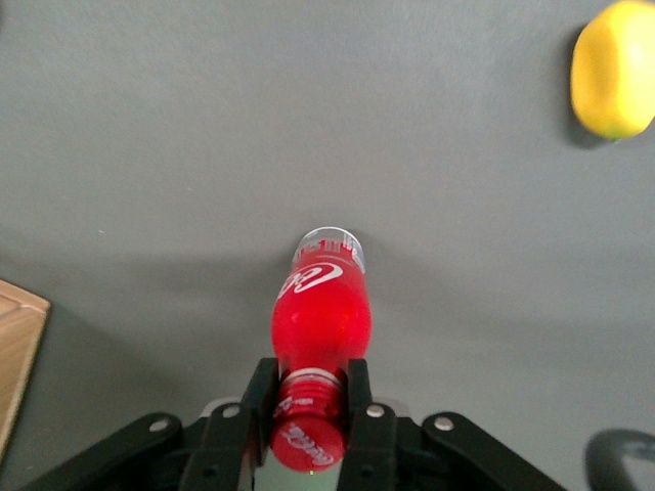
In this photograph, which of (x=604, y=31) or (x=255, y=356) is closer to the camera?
(x=604, y=31)

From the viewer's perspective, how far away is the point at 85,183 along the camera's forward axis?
316 millimetres

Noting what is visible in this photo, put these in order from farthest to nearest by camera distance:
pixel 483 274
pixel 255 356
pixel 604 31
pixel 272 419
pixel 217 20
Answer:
pixel 255 356 → pixel 483 274 → pixel 217 20 → pixel 604 31 → pixel 272 419

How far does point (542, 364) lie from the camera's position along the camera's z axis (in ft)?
1.134

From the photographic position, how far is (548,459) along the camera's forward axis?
0.372 meters

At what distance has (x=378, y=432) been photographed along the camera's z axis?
0.098m

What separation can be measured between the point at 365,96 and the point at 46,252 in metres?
0.295

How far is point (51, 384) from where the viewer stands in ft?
1.204

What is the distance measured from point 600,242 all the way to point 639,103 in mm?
113

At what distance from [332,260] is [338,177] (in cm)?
11.2

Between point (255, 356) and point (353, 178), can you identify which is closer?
point (353, 178)

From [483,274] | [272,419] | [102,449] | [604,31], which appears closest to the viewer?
[102,449]

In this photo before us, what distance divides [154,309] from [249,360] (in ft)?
0.311

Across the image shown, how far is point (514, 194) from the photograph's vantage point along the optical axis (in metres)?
0.307

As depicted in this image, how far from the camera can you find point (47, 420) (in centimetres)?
37.8

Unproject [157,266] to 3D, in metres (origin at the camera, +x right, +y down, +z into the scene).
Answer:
(-0.148, 0.017, 0.333)

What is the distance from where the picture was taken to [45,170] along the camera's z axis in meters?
0.315

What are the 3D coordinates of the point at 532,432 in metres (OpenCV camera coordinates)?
(0.187, 0.174, 0.364)

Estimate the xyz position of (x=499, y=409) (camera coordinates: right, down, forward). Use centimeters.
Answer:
(15.4, 15.0, 35.9)

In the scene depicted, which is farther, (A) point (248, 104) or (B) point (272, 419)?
(A) point (248, 104)

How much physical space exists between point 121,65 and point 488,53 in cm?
27.0

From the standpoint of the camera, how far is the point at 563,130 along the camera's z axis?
0.293 metres

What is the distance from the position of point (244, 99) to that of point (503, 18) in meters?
0.194
